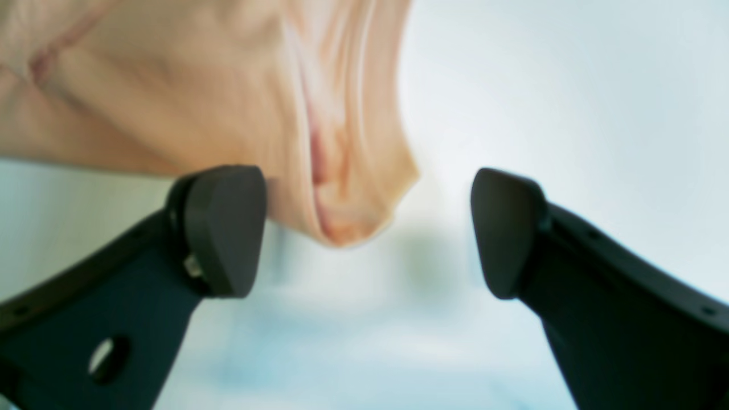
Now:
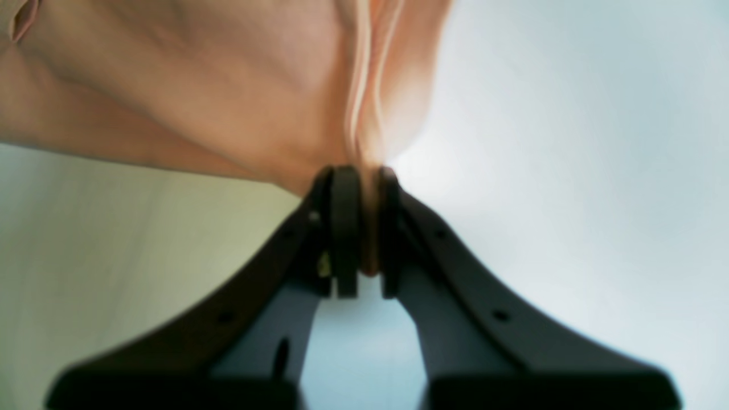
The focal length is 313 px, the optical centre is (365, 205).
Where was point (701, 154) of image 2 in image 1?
[606, 157]
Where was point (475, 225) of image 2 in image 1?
[423, 221]
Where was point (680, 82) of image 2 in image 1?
[583, 99]
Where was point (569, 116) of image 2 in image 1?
[494, 130]
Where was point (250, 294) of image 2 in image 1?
on the gripper
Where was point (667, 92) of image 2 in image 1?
[572, 108]
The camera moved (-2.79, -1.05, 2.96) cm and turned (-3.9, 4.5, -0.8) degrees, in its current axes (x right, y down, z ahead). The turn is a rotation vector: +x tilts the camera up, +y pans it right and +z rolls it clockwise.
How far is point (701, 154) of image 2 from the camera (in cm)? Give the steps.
In image 1: (606, 157)
Lens distortion: too large to triangulate
Depth ≈ 11.2 cm
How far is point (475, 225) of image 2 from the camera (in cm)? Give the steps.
In image 1: (423, 221)
Lens distortion: small
Without the rotation = (423, 221) rotated by (3.9, -4.5, 0.8) degrees = (398, 200)
Parallax in x = 398 − 475 = -77 px
Pixels from centre = 398 − 365 = 33 px
Depth = (focal length × move right − pixels from centre × move ahead) ÷ parallax = (313 × (-2.79) − 33 × 2.96) ÷ (-77) = (-873.27 − 97.68) ÷ (-77) = -970.95 ÷ (-77) = 12.6 cm
